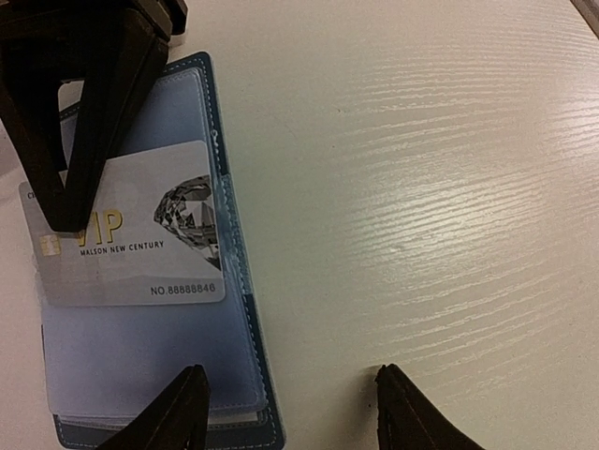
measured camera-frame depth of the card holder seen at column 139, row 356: 10.0 centimetres.
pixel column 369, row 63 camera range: 12.2 centimetres.
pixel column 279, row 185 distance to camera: 11.4 centimetres.
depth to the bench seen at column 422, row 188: 10.8 centimetres.
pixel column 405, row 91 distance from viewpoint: 11.7 centimetres.
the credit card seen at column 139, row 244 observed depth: 10.7 centimetres.
